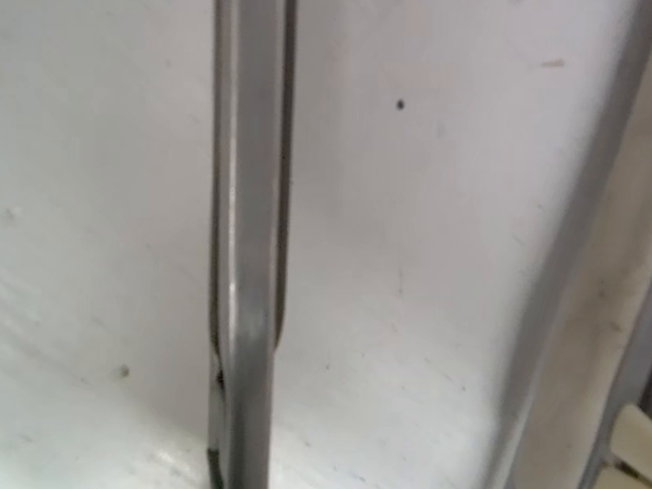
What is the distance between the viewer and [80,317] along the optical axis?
0.098m

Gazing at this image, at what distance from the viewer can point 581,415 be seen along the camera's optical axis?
0.110 metres

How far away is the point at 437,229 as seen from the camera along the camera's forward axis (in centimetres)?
11.3

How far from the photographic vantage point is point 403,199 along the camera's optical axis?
0.359 ft

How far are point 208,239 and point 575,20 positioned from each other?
0.080 meters

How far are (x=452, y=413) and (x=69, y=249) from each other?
0.284 ft

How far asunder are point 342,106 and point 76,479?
8.7 centimetres

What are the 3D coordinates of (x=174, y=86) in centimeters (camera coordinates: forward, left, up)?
(9.4, 2.7, 2.6)

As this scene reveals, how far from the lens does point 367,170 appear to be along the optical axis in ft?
0.348

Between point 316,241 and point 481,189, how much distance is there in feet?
0.114

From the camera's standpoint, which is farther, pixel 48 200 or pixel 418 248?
pixel 418 248

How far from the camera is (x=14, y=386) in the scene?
0.097 metres

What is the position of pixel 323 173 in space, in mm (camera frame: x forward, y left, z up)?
(104, 1, 12)

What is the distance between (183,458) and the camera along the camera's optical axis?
0.360 ft

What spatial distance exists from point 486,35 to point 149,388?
9.1cm

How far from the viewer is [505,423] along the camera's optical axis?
0.419ft

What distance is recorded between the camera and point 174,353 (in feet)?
0.342

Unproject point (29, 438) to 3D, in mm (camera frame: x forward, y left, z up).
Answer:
(100, 59, -36)

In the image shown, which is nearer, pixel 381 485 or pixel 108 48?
pixel 108 48

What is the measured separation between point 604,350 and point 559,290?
1.8 centimetres
